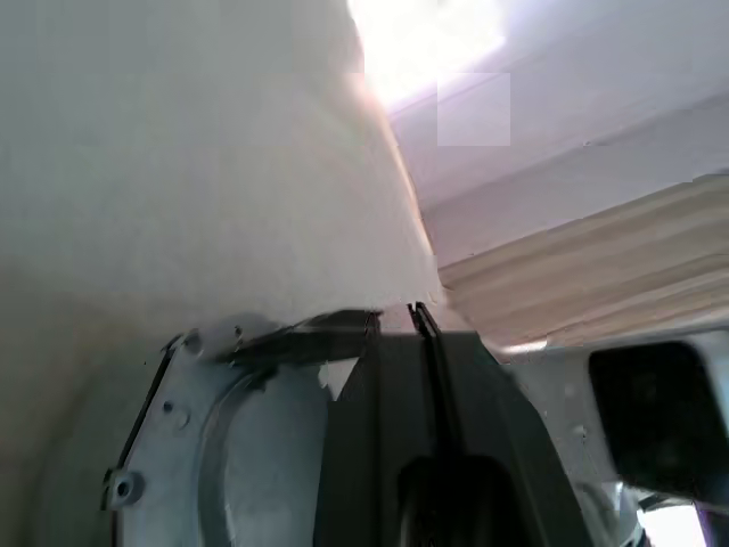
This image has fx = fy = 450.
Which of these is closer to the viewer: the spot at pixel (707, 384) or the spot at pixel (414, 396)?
the spot at pixel (414, 396)
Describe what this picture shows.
A tilted close-up view from a gripper camera shows black and grey gripper parts in front of a plain pale surface, with a beige pleated fabric and a bright light in the background.
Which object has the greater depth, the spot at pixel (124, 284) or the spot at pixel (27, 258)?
the spot at pixel (124, 284)
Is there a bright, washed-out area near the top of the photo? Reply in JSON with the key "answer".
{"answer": "yes"}
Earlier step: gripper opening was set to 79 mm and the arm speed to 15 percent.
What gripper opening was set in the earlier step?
The gripper opening was set to 79 mm.
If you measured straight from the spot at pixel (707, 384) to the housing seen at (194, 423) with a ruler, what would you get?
14 cm
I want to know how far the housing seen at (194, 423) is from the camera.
11 cm
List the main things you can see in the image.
gripper parts, pale wall-like surface, beige pleated fabric, bright light
